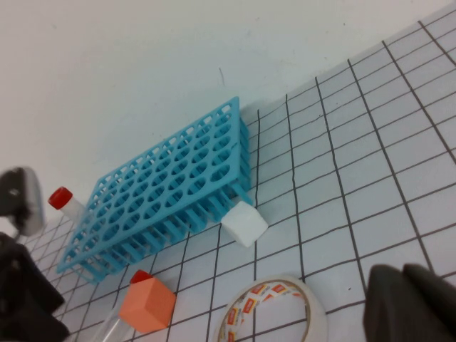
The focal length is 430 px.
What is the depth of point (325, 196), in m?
0.409
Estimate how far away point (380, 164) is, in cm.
39.6
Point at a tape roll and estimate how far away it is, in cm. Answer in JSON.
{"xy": [265, 288], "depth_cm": 35.3}
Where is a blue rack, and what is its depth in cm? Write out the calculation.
Pixel: (164, 195)
Edges: (61, 259), (247, 147)
Apparent size = √((247 − 61)² + (259 − 147)²) = 217 px
True size ≈ 27.0 cm
Depth = focal length × true size ÷ apparent size = 430 × 27.0 ÷ 217 = 53.5 cm
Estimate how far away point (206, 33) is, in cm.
58.2
